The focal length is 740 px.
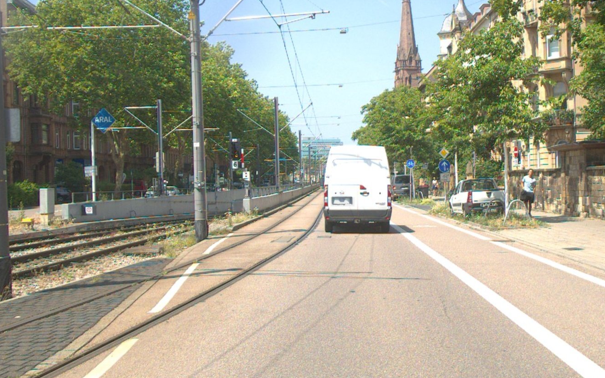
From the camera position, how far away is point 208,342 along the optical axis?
7096 mm

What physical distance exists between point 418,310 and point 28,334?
14.0ft

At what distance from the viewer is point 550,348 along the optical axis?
22.0 feet

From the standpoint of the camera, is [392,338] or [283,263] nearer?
[392,338]

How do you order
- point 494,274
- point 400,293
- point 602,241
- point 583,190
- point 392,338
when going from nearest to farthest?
1. point 392,338
2. point 400,293
3. point 494,274
4. point 602,241
5. point 583,190

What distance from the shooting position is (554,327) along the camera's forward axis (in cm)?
759

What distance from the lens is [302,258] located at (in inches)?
582

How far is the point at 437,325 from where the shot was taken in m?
7.81

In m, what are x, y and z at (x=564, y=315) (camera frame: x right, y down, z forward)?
(2.97, 1.38, 8.23)

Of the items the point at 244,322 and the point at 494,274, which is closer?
the point at 244,322

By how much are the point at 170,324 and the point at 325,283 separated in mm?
3453

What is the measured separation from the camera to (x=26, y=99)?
3073 inches

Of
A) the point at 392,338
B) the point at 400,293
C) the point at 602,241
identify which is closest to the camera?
the point at 392,338

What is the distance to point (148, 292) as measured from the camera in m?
10.5

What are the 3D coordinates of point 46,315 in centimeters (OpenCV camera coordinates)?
(-300, 141, 897)

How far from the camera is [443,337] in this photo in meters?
7.18

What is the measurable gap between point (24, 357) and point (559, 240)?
1443cm

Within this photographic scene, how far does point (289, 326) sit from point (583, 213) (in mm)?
21143

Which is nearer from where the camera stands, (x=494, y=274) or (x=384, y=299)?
(x=384, y=299)

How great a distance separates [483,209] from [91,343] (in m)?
21.4

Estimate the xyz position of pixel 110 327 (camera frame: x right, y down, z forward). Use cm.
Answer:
(-202, 139, 802)

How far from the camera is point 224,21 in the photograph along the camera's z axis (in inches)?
822

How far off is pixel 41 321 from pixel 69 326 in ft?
2.07
